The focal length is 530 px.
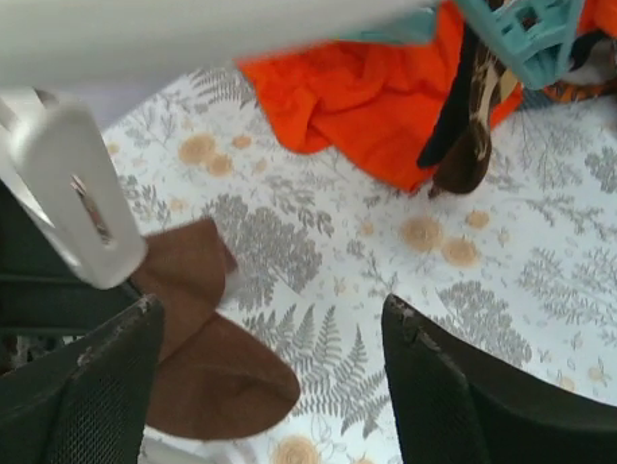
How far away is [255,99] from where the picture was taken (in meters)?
0.64

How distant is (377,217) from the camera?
0.54 meters

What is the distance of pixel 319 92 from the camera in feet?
2.00

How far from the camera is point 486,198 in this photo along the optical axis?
524 mm

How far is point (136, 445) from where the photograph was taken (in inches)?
4.74

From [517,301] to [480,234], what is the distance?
0.238 ft

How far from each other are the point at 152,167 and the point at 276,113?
0.529 feet

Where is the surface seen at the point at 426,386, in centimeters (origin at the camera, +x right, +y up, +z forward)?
(2.3, -3.1, 10.7)

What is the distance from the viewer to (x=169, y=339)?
22.5 cm

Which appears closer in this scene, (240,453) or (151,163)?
(240,453)

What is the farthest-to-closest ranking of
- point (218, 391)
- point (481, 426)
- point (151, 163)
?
point (151, 163)
point (218, 391)
point (481, 426)

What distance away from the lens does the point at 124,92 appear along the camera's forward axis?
69.9 centimetres

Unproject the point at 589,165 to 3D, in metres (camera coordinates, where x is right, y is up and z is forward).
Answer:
(0.268, 0.064, 0.522)

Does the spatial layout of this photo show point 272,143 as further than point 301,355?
Yes

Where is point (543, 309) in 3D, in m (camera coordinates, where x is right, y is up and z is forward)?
(0.201, -0.067, 0.465)

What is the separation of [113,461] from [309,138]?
512 mm

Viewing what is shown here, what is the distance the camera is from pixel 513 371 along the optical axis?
9.5cm

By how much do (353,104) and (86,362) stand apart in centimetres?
53.9

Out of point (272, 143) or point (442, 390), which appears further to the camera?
point (272, 143)

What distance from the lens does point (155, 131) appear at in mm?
652

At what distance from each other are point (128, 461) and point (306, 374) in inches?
14.54

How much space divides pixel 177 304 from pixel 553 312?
35.9 centimetres

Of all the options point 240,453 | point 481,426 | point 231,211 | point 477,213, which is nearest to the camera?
point 481,426
